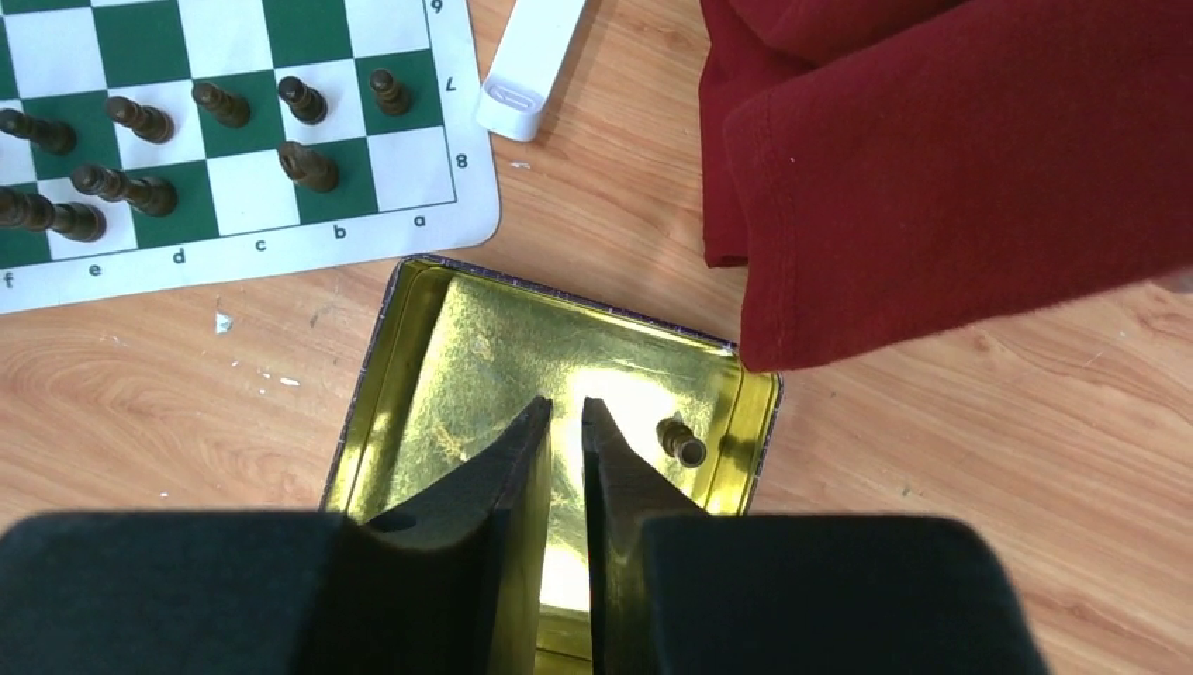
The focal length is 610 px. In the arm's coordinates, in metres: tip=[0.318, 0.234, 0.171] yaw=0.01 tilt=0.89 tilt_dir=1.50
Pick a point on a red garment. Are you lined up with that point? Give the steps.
Red garment: at (950, 175)
Spot straight below the gripper: (550, 380)
Gap right in the picture ≈ 0.068 m
Gap up in the picture ≈ 0.047 m
Picture right, in the arm's axes = (cos(yaw), sin(yaw)) = (cos(0.01), sin(0.01)) = (1.000, 0.010)
Picture up, in the arm's axes = (-sin(yaw), cos(yaw)) = (-0.010, 1.000)
Move = gap right × picture right + gap up × picture up = 0.068 × (1.000, 0.010) + 0.047 × (-0.010, 1.000) = (0.068, 0.048) m
Target = tip + move = (0.318, 0.234) + (0.068, 0.048) = (0.386, 0.282) m
Distance to move = √(0.068² + 0.048²) = 0.083 m
Lined up (within 0.02 m)? 0.083 ≥ 0.02, so no
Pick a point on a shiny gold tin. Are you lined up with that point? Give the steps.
Shiny gold tin: at (486, 341)
Spot straight below the gripper: (550, 380)
Gap right in the picture ≈ -0.031 m
Gap up in the picture ≈ 0.018 m
Picture right, in the arm's axes = (cos(yaw), sin(yaw)) = (cos(0.01), sin(0.01)) = (1.000, 0.010)
Picture up, in the arm's axes = (-sin(yaw), cos(yaw)) = (-0.010, 1.000)
Move = gap right × picture right + gap up × picture up = -0.031 × (1.000, 0.010) + 0.018 × (-0.010, 1.000) = (-0.031, 0.018) m
Target = tip + move = (0.318, 0.234) + (-0.031, 0.018) = (0.287, 0.252) m
Distance to move = √((-0.031)² + 0.018²) = 0.036 m
Lined up (within 0.02 m)? 0.036 ≥ 0.02, so no
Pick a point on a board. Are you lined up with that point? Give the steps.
Board: at (93, 49)
Spot straight below the gripper: (550, 380)
Gap right in the picture ≈ -0.208 m
Gap up in the picture ≈ 0.151 m
Picture right, in the arm's axes = (cos(yaw), sin(yaw)) = (cos(0.01), sin(0.01)) = (1.000, 0.010)
Picture up, in the arm's axes = (-sin(yaw), cos(yaw)) = (-0.010, 1.000)
Move = gap right × picture right + gap up × picture up = -0.208 × (1.000, 0.010) + 0.151 × (-0.010, 1.000) = (-0.210, 0.149) m
Target = tip + move = (0.318, 0.234) + (-0.210, 0.149) = (0.108, 0.383) m
Distance to move = √((-0.210)² + 0.149²) = 0.257 m
Lined up (within 0.02 m)? 0.257 ≥ 0.02, so no
